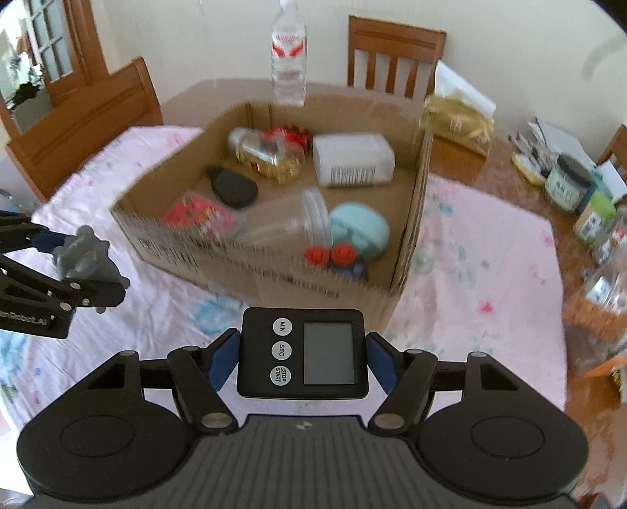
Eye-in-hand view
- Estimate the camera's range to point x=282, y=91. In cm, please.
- roughly 45.7 centimetres
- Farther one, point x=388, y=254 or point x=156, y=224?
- point x=388, y=254
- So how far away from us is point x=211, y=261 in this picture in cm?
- roughly 20.6 centimetres
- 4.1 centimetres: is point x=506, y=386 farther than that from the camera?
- yes
